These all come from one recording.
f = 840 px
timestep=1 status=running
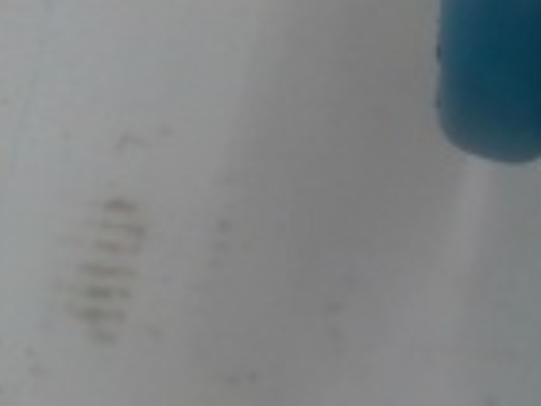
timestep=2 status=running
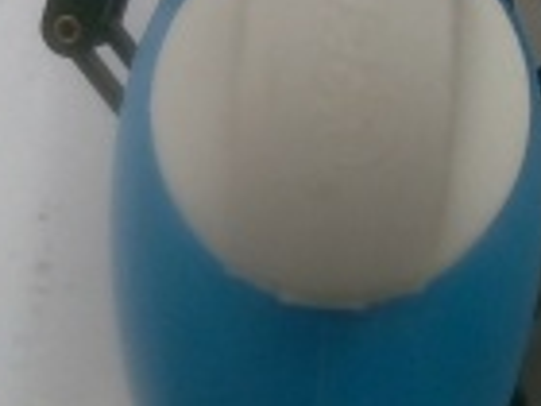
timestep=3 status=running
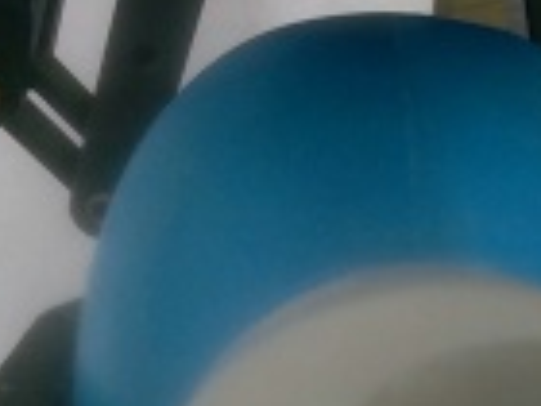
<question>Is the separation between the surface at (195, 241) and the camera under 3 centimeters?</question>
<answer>No.</answer>
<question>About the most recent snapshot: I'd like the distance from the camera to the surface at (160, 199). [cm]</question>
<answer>6.8 centimeters.</answer>
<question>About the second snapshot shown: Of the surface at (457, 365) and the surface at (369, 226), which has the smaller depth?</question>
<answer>The surface at (369, 226).</answer>
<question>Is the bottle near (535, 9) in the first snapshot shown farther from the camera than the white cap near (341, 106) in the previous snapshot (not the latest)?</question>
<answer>Yes.</answer>
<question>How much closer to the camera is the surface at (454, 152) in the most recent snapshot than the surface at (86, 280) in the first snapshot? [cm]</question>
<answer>35.9 centimeters.</answer>
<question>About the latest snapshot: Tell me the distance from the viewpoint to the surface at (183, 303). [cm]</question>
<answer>6.1 centimeters.</answer>
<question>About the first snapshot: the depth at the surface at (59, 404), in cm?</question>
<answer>40.9 centimeters.</answer>
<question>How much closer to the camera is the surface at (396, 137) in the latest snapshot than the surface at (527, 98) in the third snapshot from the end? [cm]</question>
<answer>15.7 centimeters.</answer>
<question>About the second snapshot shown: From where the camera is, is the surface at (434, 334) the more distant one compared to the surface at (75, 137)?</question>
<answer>No.</answer>
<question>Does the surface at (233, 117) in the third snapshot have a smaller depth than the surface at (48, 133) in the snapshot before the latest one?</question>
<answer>Yes.</answer>
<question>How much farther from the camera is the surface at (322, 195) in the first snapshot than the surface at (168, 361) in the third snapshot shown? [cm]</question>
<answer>35.6 centimeters.</answer>
